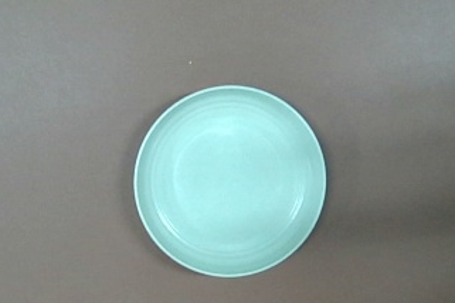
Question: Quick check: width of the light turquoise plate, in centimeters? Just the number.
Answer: 18

